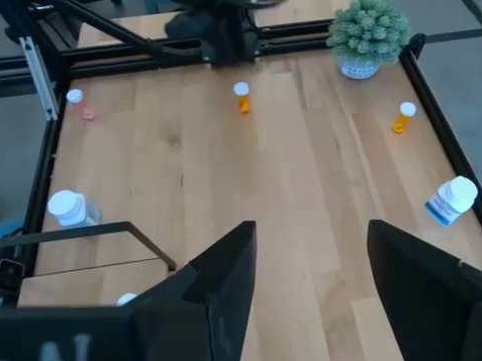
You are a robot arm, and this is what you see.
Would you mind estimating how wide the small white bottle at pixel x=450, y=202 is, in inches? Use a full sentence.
Width-wise, the small white bottle at pixel x=450, y=202 comes in at 1.9 in.
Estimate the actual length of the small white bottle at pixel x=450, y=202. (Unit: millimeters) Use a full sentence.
Taking its longest dimension, the small white bottle at pixel x=450, y=202 measures about 84 mm.
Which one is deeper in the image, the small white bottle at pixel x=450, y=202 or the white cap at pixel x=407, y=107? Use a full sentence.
Checking the white cap at pixel x=407, y=107 against the small white bottle at pixel x=450, y=202, the farther from the camera turns out to be the white cap.
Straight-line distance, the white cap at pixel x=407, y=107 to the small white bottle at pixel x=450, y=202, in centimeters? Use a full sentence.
A straight line from the white cap at pixel x=407, y=107 to the small white bottle at pixel x=450, y=202 would be 18.4 cm long.
